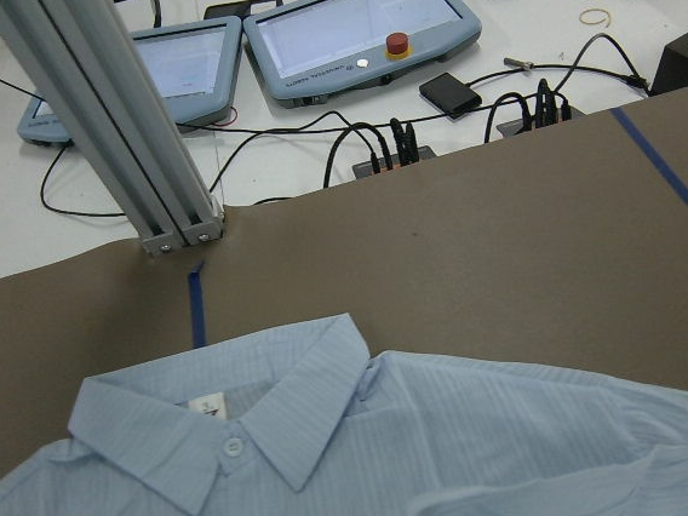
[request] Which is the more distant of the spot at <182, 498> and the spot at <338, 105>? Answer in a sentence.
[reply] I think the spot at <338, 105>.
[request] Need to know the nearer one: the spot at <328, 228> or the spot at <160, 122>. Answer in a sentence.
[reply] I'd say the spot at <160, 122>.
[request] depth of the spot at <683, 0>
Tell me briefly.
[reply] Estimated at 757 mm.
